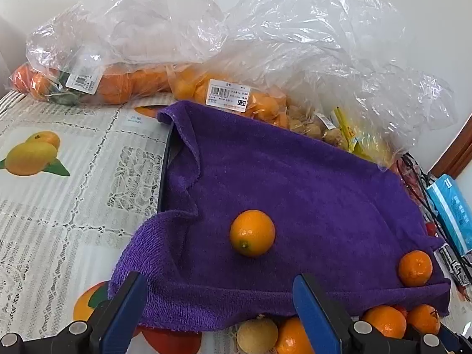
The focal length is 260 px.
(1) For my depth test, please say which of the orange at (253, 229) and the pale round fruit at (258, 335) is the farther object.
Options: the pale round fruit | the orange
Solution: the orange
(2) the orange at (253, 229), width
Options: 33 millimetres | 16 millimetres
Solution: 33 millimetres
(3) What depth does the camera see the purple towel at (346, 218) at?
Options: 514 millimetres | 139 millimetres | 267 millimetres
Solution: 267 millimetres
